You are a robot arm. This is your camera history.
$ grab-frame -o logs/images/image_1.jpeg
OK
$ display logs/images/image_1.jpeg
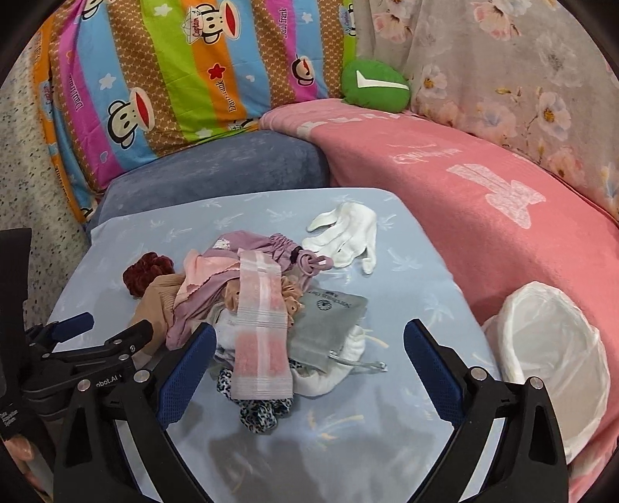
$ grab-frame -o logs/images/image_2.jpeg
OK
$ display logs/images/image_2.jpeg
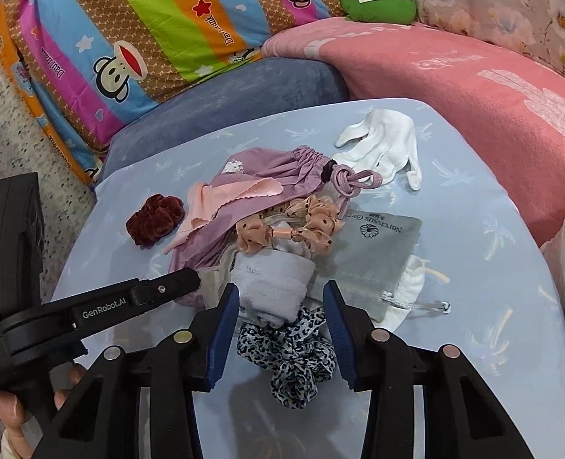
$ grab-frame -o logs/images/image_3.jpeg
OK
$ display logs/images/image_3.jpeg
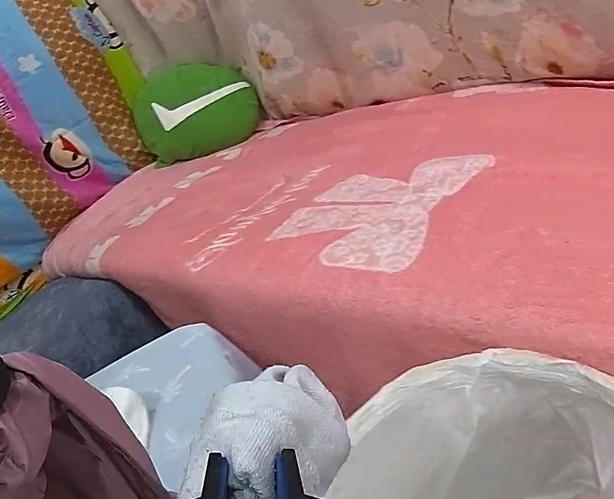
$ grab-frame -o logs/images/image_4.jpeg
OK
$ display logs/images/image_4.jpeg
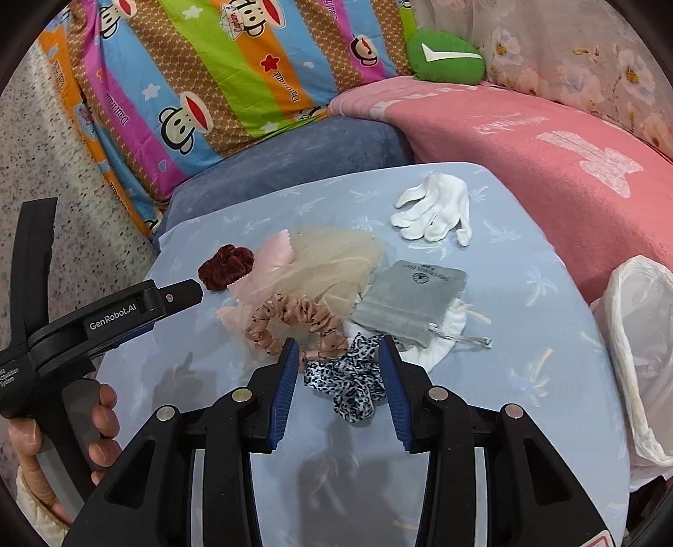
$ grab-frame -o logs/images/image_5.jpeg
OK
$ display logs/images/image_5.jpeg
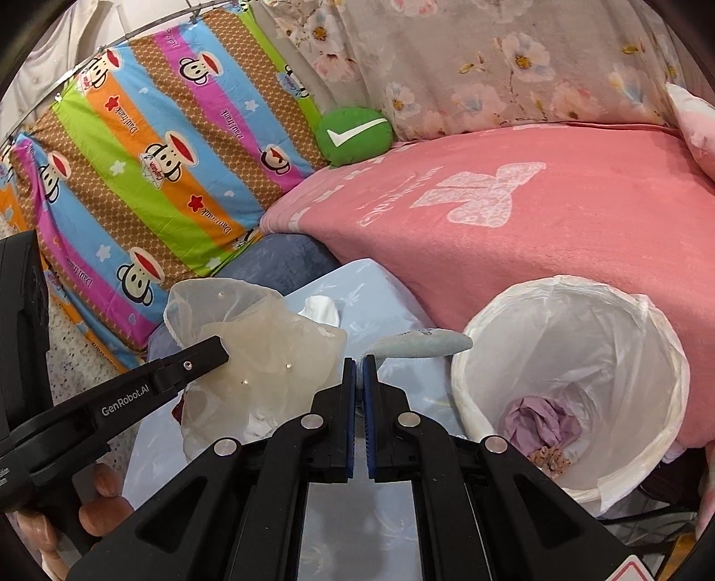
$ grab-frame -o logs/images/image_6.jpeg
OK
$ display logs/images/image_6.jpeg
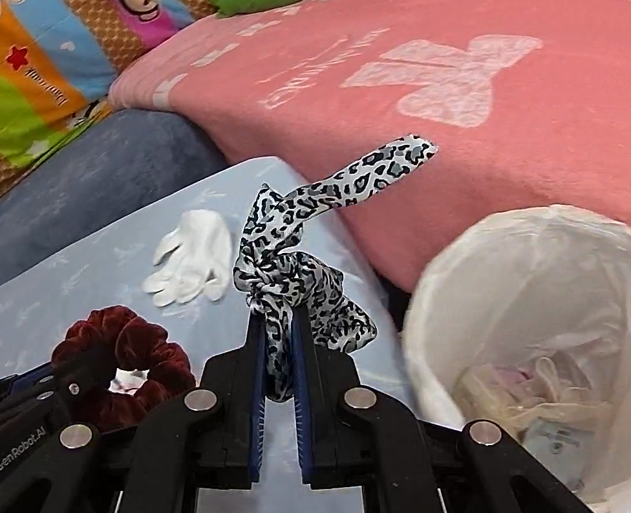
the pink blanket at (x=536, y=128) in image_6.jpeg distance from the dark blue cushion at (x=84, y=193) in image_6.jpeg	749 mm
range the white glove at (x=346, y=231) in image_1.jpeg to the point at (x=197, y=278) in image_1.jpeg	190 mm
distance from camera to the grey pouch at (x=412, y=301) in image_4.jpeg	201 mm
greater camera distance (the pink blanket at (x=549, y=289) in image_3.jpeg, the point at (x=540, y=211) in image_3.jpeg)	the point at (x=540, y=211) in image_3.jpeg
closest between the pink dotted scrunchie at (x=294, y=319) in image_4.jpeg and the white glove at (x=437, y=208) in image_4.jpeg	the pink dotted scrunchie
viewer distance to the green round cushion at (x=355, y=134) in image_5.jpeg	1068 mm
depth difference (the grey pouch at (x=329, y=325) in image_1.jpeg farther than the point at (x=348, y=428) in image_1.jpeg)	50 mm
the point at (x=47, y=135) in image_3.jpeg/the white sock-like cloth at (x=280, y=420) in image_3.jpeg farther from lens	the point at (x=47, y=135) in image_3.jpeg
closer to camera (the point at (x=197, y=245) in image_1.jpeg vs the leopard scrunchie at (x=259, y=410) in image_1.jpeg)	the leopard scrunchie at (x=259, y=410) in image_1.jpeg
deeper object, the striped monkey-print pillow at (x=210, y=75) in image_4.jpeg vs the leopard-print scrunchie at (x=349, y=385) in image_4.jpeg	the striped monkey-print pillow
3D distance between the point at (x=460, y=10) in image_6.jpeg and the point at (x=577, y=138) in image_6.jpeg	442 mm
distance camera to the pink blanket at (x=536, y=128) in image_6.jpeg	335 mm
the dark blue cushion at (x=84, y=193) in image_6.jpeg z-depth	678 mm
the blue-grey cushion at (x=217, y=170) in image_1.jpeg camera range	585 mm
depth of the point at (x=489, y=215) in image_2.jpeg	169 mm
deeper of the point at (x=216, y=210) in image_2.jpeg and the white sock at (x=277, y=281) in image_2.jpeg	the point at (x=216, y=210) in image_2.jpeg
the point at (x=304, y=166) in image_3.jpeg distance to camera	793 mm
